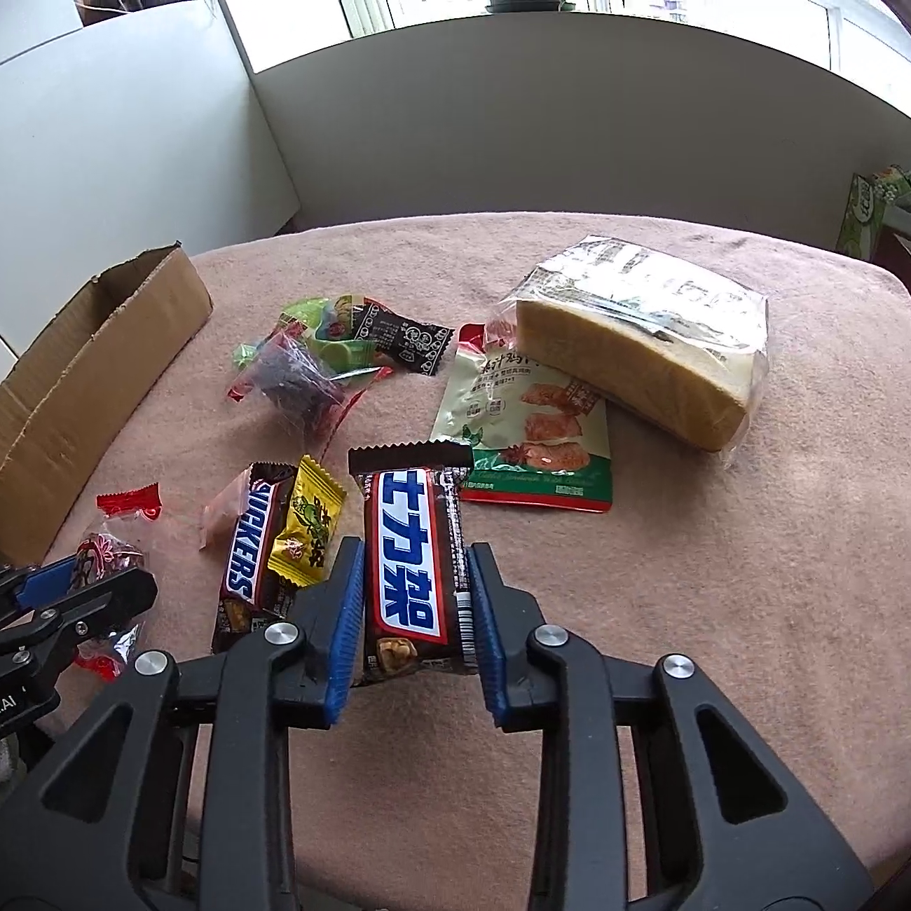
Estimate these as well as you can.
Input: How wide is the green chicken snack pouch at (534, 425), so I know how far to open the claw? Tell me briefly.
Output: 2.8 inches wide.
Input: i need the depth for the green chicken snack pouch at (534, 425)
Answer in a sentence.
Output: It's 6.5 inches away.
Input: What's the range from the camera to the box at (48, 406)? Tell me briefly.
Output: 7.3 inches or so.
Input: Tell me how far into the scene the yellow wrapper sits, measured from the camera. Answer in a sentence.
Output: It's about 5.7 inches away.
